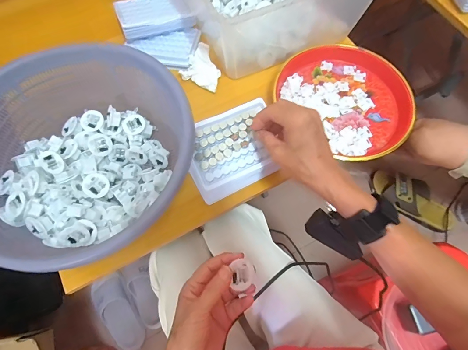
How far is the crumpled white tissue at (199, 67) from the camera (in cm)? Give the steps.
Endpoints: (178, 71), (216, 88)
Real span ≈ 7.1 cm
Span in pixels = √((216 − 178)² + (88 − 71)²) = 42 px
Focal length ≈ 290 px
Distance from the camera = focal length × real span ÷ span in pixels = 290 × 7.1 ÷ 42 = 49.0 cm
